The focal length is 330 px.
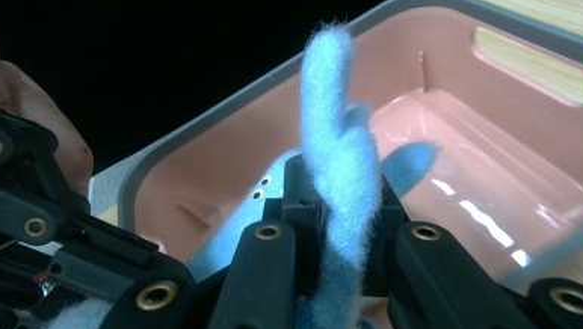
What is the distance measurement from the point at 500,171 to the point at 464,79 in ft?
0.250

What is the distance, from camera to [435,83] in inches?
11.09

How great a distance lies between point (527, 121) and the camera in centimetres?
21.3

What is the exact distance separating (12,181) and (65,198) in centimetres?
1.3

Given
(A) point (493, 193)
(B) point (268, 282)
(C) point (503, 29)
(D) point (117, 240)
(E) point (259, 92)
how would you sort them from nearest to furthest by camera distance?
(B) point (268, 282)
(D) point (117, 240)
(C) point (503, 29)
(A) point (493, 193)
(E) point (259, 92)

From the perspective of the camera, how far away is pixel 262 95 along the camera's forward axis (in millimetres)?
249

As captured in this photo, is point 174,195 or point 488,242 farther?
point 174,195

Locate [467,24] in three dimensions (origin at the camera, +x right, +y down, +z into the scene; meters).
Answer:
(0.118, -0.094, 0.218)

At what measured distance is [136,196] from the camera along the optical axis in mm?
237

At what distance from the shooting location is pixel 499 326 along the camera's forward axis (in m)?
0.045

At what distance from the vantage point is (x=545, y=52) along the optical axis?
175 mm

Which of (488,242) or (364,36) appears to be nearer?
(488,242)

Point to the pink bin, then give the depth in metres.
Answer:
[505, 100], 0.222 metres

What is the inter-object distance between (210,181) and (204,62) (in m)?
0.156

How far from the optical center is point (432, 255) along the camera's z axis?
61 millimetres

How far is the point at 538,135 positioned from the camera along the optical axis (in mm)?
210

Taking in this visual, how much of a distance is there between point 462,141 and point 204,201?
0.707 ft

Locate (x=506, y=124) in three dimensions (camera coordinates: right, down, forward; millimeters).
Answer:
(154, -29, 231)
